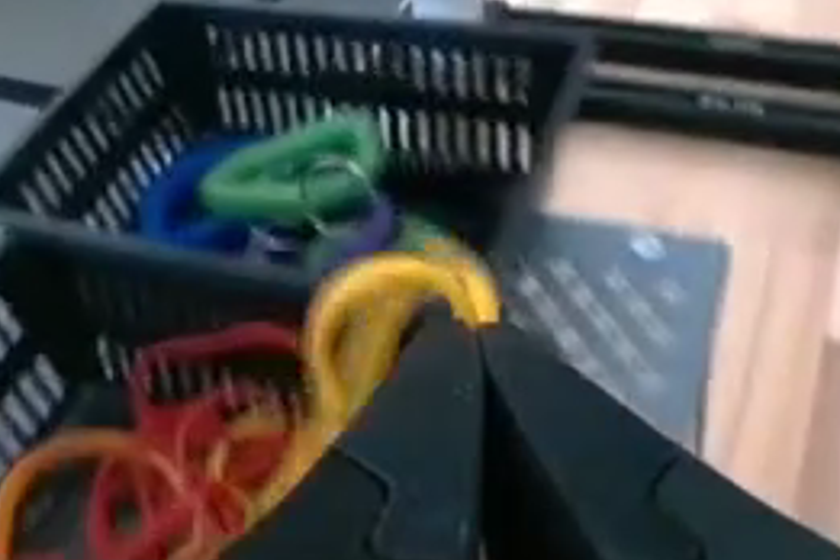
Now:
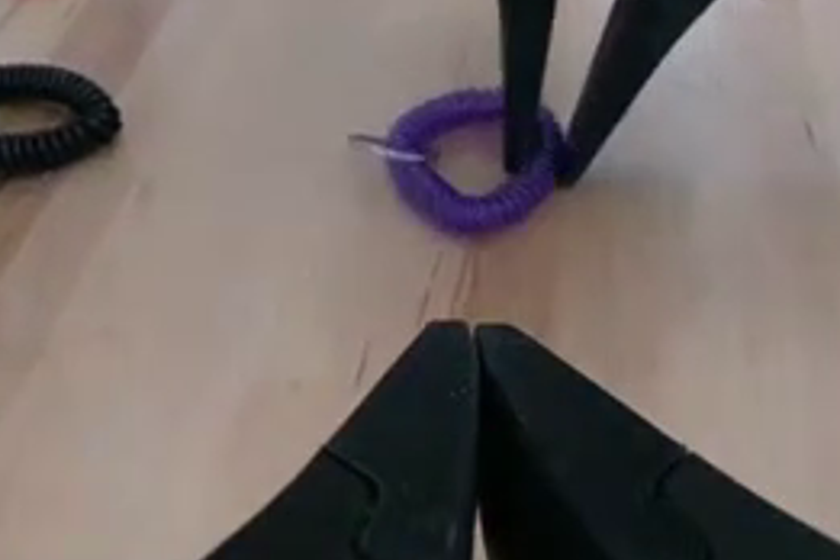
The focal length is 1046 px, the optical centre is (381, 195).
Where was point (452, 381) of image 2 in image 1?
on the gripper
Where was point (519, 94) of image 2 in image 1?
out of view
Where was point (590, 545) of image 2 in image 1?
on the gripper
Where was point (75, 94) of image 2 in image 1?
out of view
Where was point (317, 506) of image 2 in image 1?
on the gripper
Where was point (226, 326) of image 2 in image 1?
out of view
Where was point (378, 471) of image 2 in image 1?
on the gripper
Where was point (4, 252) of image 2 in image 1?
out of view
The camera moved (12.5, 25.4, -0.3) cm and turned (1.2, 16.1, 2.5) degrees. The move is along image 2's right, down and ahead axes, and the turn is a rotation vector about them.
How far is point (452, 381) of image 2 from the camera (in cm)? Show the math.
Same point in image 1: it moves with the camera, so can't triangulate
Depth by eye ≈ 8.8 cm
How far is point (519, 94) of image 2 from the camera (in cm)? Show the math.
Same point in image 1: out of view, so can't triangulate
Depth by eye ≈ 26.6 cm
